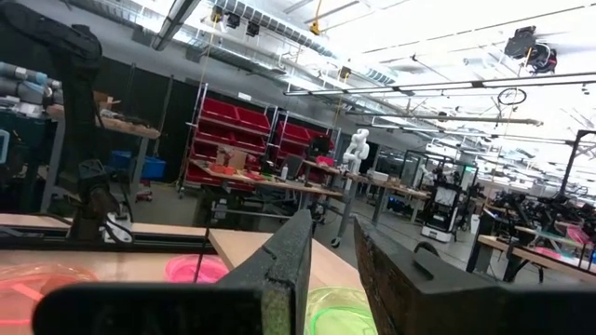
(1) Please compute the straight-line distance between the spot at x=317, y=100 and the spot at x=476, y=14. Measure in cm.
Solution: about 282 cm
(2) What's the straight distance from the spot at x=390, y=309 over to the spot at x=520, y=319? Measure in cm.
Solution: about 4 cm
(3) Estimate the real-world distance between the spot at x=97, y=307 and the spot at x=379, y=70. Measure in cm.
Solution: about 499 cm
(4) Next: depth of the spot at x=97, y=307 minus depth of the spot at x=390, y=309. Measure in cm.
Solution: about -4 cm
